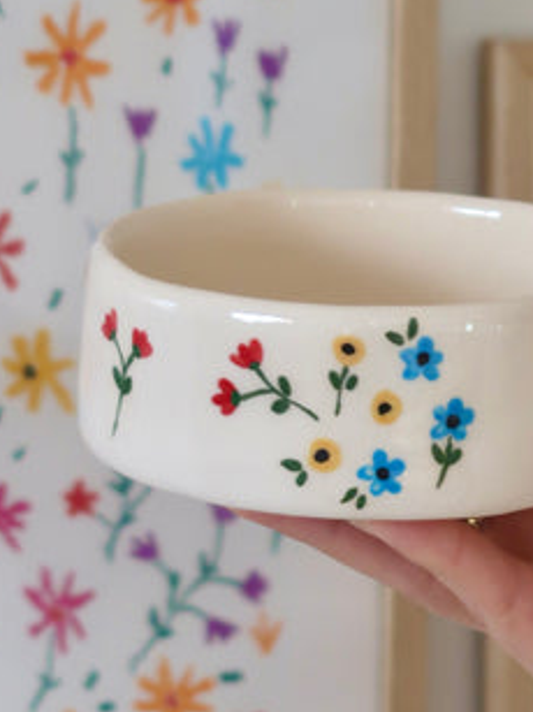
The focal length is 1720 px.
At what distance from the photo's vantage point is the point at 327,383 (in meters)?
0.49

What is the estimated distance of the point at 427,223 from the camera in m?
0.66

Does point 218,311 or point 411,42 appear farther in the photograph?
point 411,42

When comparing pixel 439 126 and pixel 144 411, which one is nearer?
pixel 144 411

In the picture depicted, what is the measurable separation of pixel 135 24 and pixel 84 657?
0.29 meters

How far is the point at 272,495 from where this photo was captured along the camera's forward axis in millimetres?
503

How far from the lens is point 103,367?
1.77ft

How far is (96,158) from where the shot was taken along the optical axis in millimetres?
766

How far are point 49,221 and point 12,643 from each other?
0.19 meters

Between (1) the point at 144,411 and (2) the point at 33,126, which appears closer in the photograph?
(1) the point at 144,411

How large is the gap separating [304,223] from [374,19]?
159 millimetres

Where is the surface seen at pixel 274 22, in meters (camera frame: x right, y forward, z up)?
(0.00, 0.77, 0.15)

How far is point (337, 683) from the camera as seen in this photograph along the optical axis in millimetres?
827

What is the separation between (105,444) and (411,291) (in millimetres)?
176

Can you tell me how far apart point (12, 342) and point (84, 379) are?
0.73 feet

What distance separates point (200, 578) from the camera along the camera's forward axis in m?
0.81

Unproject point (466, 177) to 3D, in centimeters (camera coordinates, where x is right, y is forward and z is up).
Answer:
(10, 81, 8)

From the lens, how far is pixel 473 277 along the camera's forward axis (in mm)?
660

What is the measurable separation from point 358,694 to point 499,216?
0.94 feet

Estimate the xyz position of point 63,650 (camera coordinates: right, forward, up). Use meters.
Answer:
(-0.09, 0.80, -0.14)

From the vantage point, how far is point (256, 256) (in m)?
0.66
